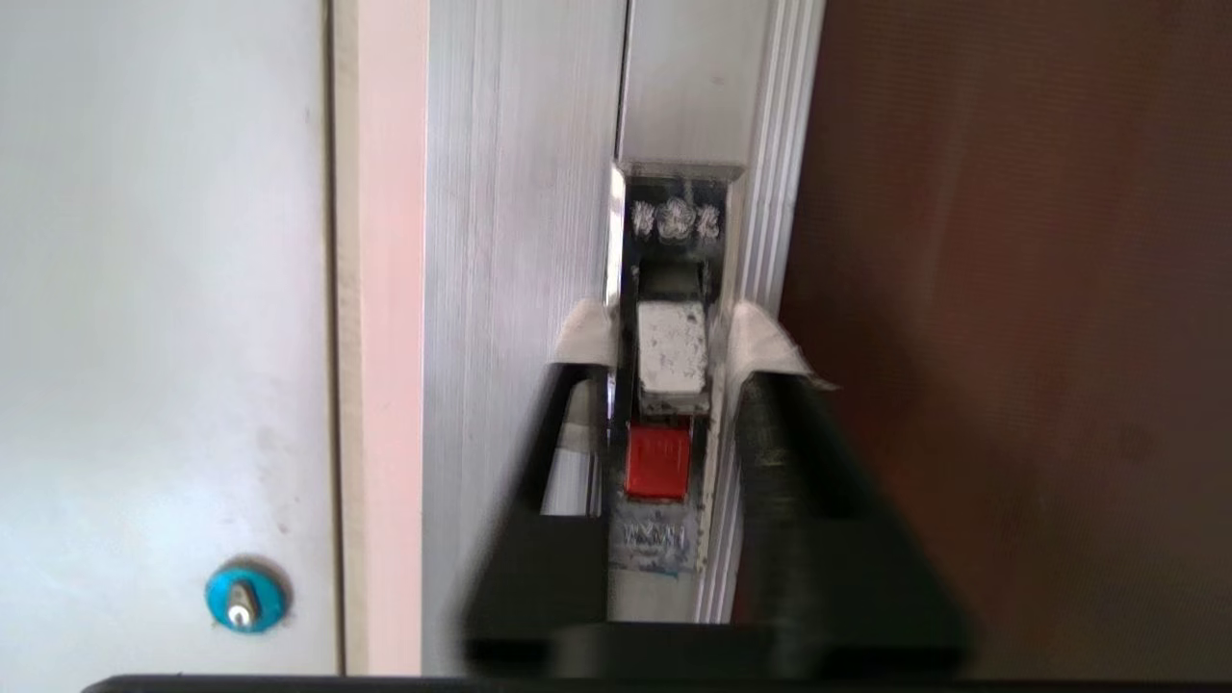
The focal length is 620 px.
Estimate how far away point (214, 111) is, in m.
0.20
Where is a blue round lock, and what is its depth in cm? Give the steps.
Position in the image: (245, 595)
Opposite edges: (205, 598), (287, 598)
Size in the image = 287 - 205 = 82 px
Physical size ≈ 3.2 cm
Distance from the camera = focal length · physical size / size in the image = 620 · 3.2 / 82 = 24.2 cm
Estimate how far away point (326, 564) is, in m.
0.24
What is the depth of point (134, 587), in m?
0.25
